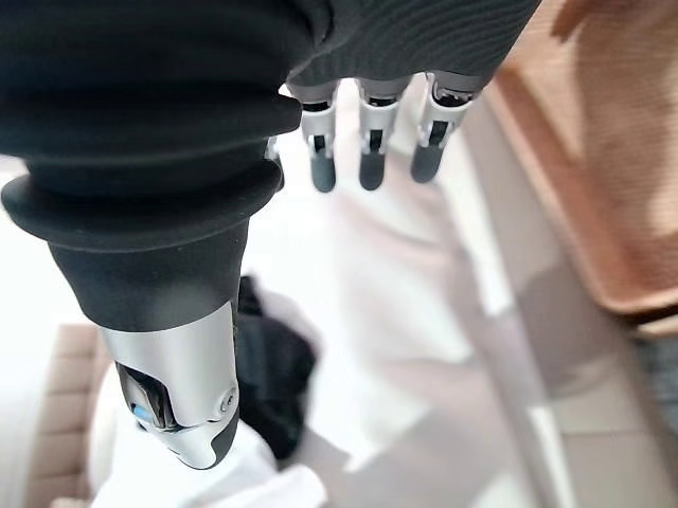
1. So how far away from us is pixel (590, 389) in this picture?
28.9cm.
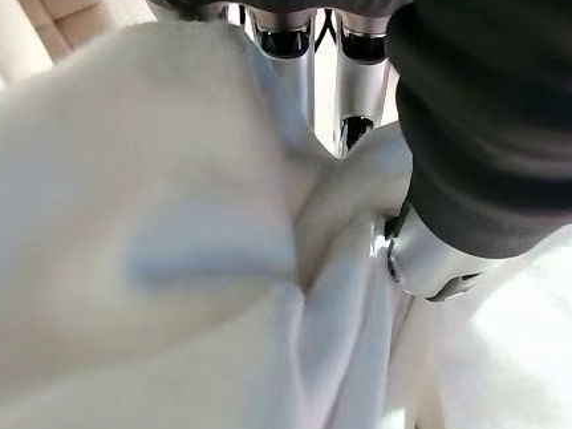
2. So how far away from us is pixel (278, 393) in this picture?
10.4cm.
